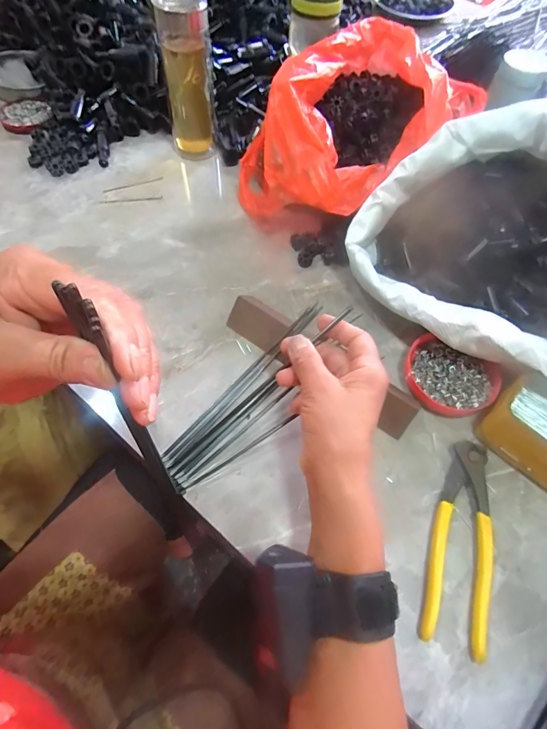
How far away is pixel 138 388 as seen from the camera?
187 mm

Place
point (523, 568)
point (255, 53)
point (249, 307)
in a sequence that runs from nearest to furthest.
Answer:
point (523, 568), point (249, 307), point (255, 53)

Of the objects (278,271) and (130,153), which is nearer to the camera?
(278,271)

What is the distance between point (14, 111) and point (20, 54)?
0.450 ft

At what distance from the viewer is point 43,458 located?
2.328ft

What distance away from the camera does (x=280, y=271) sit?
486 mm

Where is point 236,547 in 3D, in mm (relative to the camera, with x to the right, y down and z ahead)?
(-31, 151, 324)

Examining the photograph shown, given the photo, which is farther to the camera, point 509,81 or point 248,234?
point 509,81

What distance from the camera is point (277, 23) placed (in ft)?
2.293

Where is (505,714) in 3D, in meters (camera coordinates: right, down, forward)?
(0.166, 0.251, 0.281)

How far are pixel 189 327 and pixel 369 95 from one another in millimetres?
410

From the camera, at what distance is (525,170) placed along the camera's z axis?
449 millimetres

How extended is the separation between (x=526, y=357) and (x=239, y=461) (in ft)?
0.901

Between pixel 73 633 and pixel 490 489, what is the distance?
0.454 meters

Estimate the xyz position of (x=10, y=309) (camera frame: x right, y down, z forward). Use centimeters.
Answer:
(-12.9, -2.7, 19.2)

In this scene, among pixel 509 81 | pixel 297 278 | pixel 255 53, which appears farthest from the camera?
pixel 255 53

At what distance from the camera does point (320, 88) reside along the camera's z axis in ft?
1.601

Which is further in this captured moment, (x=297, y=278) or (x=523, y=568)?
(x=297, y=278)

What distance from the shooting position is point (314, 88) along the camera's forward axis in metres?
0.480

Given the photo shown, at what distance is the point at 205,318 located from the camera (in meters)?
0.443

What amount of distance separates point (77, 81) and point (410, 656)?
2.714 ft

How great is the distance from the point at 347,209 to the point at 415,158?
0.087 meters

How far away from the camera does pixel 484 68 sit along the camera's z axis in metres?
0.687
